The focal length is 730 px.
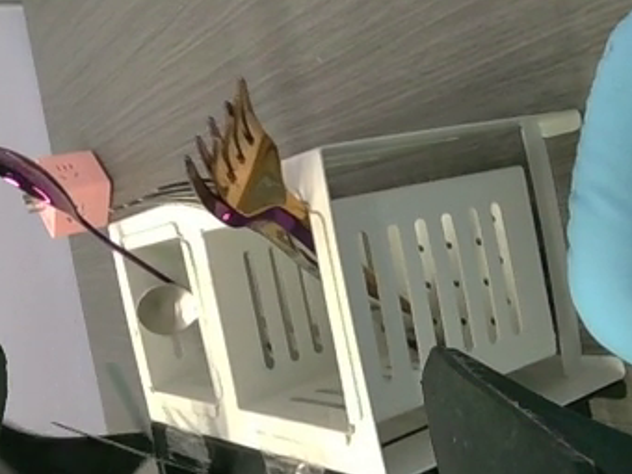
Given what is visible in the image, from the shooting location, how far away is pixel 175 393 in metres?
0.350

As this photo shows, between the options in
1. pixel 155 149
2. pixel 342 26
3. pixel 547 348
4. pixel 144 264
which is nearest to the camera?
pixel 547 348

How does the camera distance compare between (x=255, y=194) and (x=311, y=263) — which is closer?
(x=255, y=194)

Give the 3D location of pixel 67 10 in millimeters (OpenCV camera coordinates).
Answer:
(-250, -228, 717)

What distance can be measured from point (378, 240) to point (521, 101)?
0.376 ft

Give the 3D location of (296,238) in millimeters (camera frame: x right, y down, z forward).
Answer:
(-7, 1, 239)

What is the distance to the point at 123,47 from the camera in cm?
62.7

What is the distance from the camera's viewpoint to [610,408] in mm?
312

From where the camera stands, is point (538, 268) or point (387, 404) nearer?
point (387, 404)

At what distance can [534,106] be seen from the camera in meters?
0.318

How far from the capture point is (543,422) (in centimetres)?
10.3

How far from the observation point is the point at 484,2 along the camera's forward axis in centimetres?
32.8

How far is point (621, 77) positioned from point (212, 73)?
355 millimetres

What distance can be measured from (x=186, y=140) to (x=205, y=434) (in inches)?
11.60

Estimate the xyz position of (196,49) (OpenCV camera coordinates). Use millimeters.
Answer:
(-88, -136, 527)

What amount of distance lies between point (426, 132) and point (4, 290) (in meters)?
0.692

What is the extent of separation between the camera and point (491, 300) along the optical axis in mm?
279

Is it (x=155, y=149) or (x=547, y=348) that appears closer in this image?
(x=547, y=348)

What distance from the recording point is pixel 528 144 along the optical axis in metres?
0.312

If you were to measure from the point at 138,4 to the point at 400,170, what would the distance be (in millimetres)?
385

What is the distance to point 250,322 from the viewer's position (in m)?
0.302

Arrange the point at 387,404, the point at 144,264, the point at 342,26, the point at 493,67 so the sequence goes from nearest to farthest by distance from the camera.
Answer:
1. the point at 387,404
2. the point at 493,67
3. the point at 144,264
4. the point at 342,26
